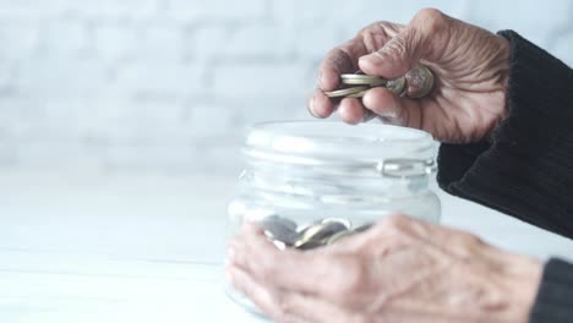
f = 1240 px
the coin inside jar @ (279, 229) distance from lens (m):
0.61
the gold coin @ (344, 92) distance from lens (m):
0.71
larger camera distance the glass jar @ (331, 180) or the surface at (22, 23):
surface at (22, 23)
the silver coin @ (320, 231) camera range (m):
0.60
